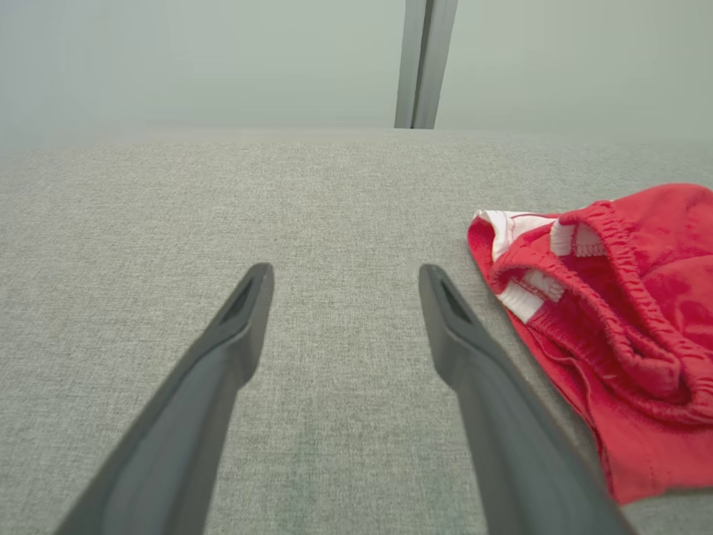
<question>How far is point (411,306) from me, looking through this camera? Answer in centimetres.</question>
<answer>19.7 centimetres</answer>
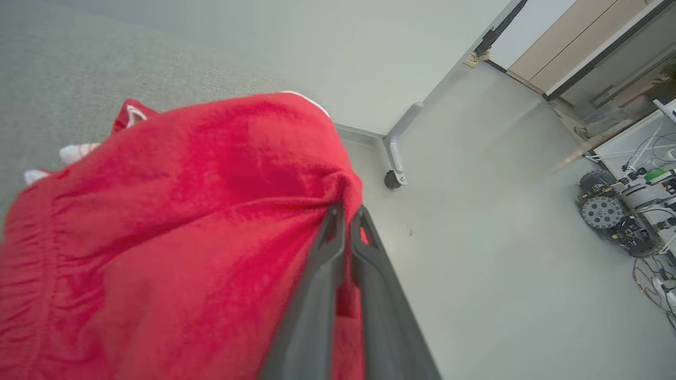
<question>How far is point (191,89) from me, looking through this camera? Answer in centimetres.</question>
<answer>27.6 centimetres</answer>
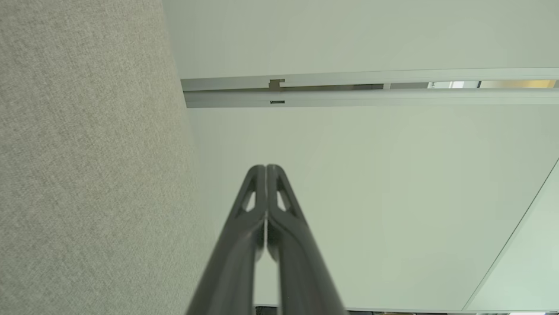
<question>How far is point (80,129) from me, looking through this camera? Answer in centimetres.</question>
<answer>18.6 centimetres</answer>
